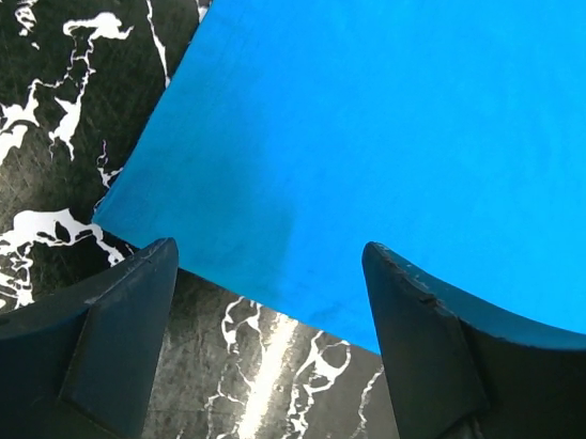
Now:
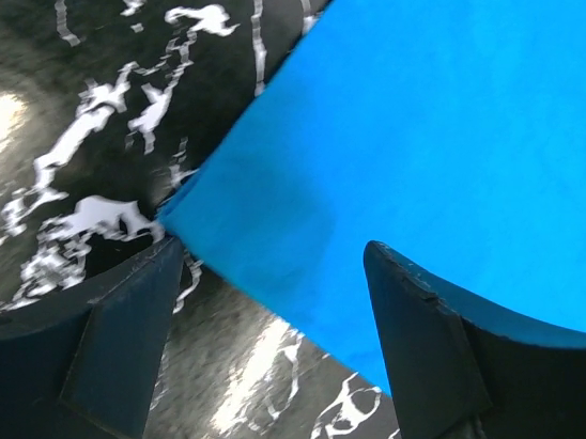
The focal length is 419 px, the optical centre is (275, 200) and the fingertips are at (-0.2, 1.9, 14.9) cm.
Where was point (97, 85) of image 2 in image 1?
[8, 106]
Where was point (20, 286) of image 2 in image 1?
out of view
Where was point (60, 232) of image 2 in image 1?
[2, 248]
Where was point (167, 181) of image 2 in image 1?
[94, 184]
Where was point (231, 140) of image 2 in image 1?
[150, 135]
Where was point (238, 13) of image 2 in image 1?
[131, 16]
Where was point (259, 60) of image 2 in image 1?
[161, 55]
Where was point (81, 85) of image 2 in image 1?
out of view
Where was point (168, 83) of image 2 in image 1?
[79, 92]
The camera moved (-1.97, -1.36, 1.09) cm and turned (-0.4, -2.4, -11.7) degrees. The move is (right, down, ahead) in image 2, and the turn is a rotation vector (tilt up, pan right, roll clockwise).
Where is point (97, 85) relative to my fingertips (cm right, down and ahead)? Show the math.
Match in image 1: (8, 106)
Lens distortion: small
Without the rotation = (8, 106) rotated by (0.4, 2.4, 11.7) degrees = (56, 56)
Shift in x = 56 - 97 = -41 px
Pixels from centre = 56 - 275 = -219 px
Depth = (focal length · move right - pixels from centre · move ahead) / shift = (419 · (-1.97) - (-219) · 1.09) / (-41) = (-825.43 - (-238.71)) / (-41) = -586.72 / (-41) = 14.3 cm
Right of the camera = (x - centre x) · depth / focal length = (97 - 275) · 14.3 / 419 = -6.1 cm
Down from the camera = (y - centre y) · depth / focal length = (85 - 200) · 14.3 / 419 = -3.9 cm
Offset = (right, down, depth) - fingertips = (-6.1, -3.9, 14.3) - (-0.2, 1.9, 14.9) = (-5.9, -5.8, -0.6) cm
Between the fingers? no
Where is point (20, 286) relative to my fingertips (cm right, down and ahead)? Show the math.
Match in image 1: out of view, so can't triangulate
Depth ≈ 13.4 cm
Right of the camera ≈ -8.3 cm
Down from the camera ≈ 2.8 cm
Offset = (right, down, depth) - fingertips = (-8.3, 2.8, 13.4) - (-0.2, 1.9, 14.9) = (-8.1, 0.9, -1.5) cm
Between the fingers? no
